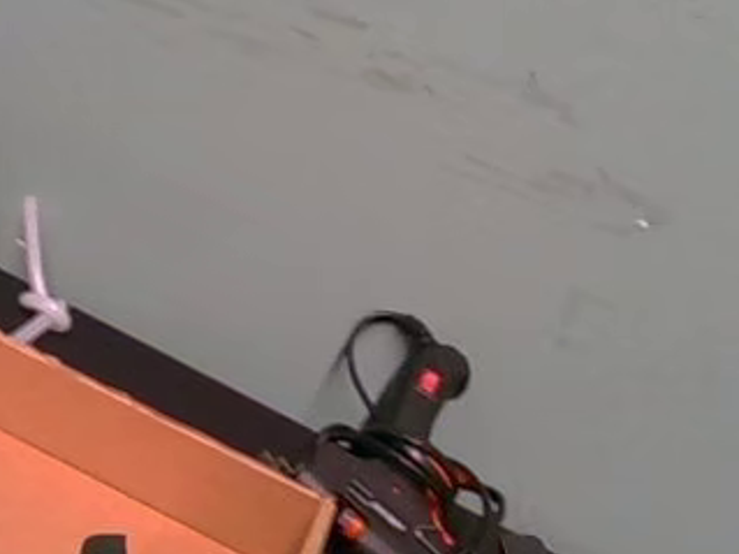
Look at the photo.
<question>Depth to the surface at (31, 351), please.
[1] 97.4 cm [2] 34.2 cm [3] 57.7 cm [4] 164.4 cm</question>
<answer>2</answer>
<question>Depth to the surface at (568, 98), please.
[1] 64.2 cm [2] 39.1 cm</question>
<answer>2</answer>
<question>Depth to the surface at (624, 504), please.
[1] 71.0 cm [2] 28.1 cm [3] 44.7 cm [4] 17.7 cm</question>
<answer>3</answer>
